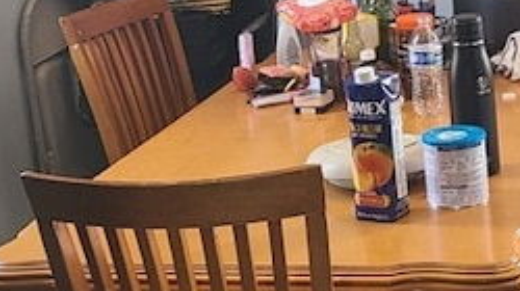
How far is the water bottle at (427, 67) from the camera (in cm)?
244.3
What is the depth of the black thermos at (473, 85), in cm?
211.7
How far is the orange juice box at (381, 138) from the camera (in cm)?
190.3
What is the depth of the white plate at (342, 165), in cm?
214.8
